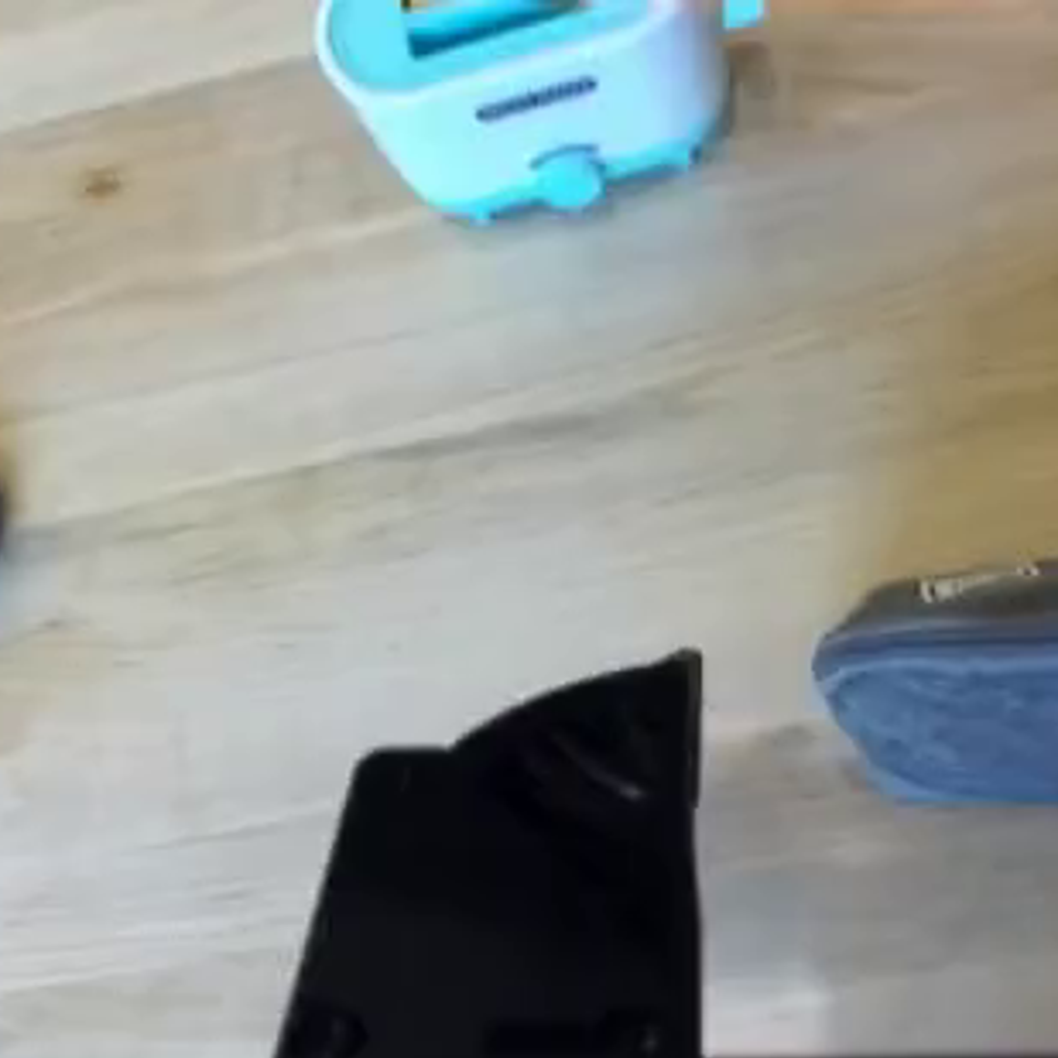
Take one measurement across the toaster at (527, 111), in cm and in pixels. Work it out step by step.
Actual size ≈ 13.5 cm
Opposite edges: (357, 111), (724, 111)
Size in the image = 724 - 357 = 367 px
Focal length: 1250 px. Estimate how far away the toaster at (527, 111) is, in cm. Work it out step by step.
Distance from the camera = focal length · actual size / size in the image = 1250 · 13.5 / 367 = 46.0 cm
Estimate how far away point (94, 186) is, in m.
0.551
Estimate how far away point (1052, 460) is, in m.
0.457
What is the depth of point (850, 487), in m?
0.468
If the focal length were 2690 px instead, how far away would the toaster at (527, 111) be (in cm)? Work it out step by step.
Distance from the camera = focal length · actual size / size in the image = 2690 · 13.5 / 367 = 99.0 cm
